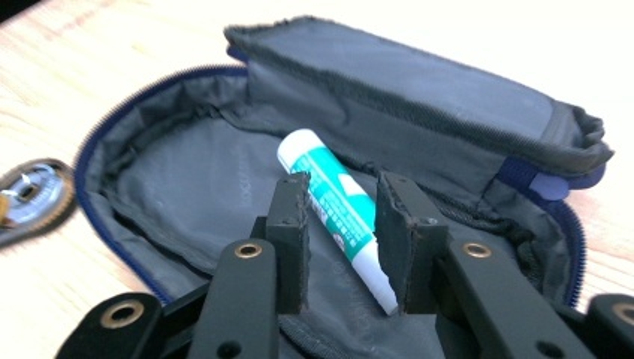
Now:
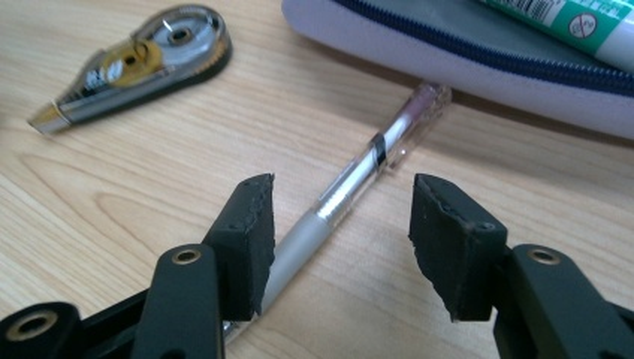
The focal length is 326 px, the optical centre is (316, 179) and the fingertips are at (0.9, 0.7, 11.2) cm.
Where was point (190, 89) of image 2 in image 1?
[30, 241]
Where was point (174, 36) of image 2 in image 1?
[22, 194]
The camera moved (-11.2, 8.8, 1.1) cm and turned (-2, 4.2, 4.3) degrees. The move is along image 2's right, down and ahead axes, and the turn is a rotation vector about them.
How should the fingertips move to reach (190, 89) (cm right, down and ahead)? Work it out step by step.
In image 1: (30, 241)
Lens distortion: small
With the camera's turn undone = (30, 241) rotated by (2, -4.2, -4.3) degrees = (-7, 257)
Parallax in x = -7 - 190 = -197 px
Pixels from centre = -7 - 316 = -323 px
Depth = (focal length × move right - pixels from centre × move ahead) / parallax = (326 × (-11.2) - (-323) × 1.1) / (-197) = (-3651.2 - (-355.3)) / (-197) = -3295.9 / (-197) = 16.7 cm
Right of the camera = (x - centre x) × depth / focal length = (190 - 316) × 16.7 / 326 = -6.5 cm
Down from the camera = (y - centre y) × depth / focal length = (89 - 179) × 16.7 / 326 = -4.6 cm
From the fingertips = (right, down, depth) - fingertips = (-6.5, -4.6, 16.7) - (0.9, 0.7, 11.2) = (-7.4, -5.3, 5.5) cm
Between the fingers? no
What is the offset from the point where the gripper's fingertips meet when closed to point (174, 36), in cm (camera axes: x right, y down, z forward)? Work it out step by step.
In image 1: (22, 194)
Lens distortion: small
With the camera's turn undone = (22, 194) rotated by (2, -4.2, -4.3) degrees = (-22, 208)
Parallax in x = -22 - 174 = -196 px
Pixels from centre = -22 - 316 = -338 px
Depth = (focal length × move right - pixels from centre × move ahead) / parallax = (326 × (-11.2) - (-338) × 1.1) / (-196) = (-3651.2 - (-371.8)) / (-196) = -3279.4 / (-196) = 16.7 cm
Right of the camera = (x - centre x) × depth / focal length = (174 - 316) × 16.7 / 326 = -7.3 cm
Down from the camera = (y - centre y) × depth / focal length = (36 - 179) × 16.7 / 326 = -7.3 cm
From the fingertips = (right, down, depth) - fingertips = (-7.3, -7.3, 16.7) - (0.9, 0.7, 11.2) = (-8.2, -8.0, 5.5) cm
Between the fingers? no
